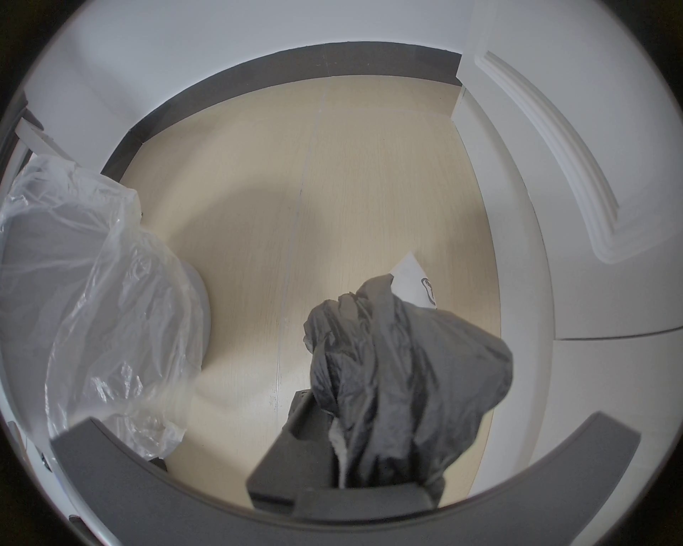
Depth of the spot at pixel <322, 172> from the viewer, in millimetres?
246 mm
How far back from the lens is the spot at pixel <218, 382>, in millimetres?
190 mm
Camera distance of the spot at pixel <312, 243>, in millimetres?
221 mm
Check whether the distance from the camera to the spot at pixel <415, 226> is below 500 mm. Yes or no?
yes
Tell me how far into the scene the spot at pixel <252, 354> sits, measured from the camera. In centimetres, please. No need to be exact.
20 cm
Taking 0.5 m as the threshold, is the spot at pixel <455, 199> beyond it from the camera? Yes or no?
no
